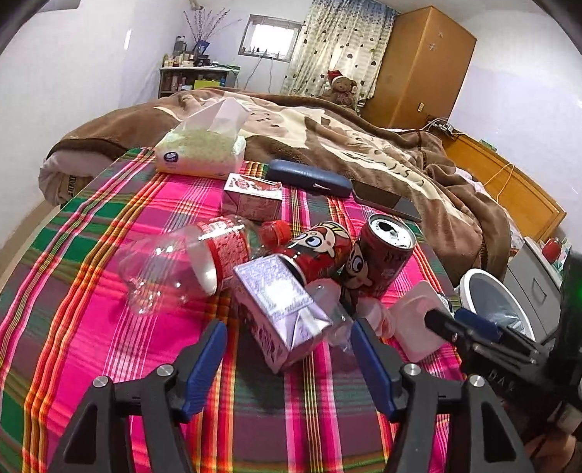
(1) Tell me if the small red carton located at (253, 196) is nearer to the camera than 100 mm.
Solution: No
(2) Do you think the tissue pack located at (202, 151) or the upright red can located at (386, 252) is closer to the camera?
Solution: Between the upright red can located at (386, 252) and the tissue pack located at (202, 151), the nearer to the camera turns out to be the upright red can.
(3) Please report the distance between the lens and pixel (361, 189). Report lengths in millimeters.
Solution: The distance between the camera and pixel (361, 189) comes out to 435 mm.
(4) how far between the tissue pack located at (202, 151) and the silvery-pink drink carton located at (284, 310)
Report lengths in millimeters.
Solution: Straight-line distance, the tissue pack located at (202, 151) to the silvery-pink drink carton located at (284, 310): 282 mm.
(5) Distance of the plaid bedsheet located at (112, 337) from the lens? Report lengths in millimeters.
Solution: The plaid bedsheet located at (112, 337) has a depth from the camera of 134 mm.
